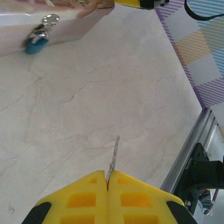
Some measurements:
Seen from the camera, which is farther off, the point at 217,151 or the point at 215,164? point at 217,151
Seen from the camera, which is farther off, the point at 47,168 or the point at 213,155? point at 213,155
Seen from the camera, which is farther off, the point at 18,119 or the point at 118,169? point at 118,169
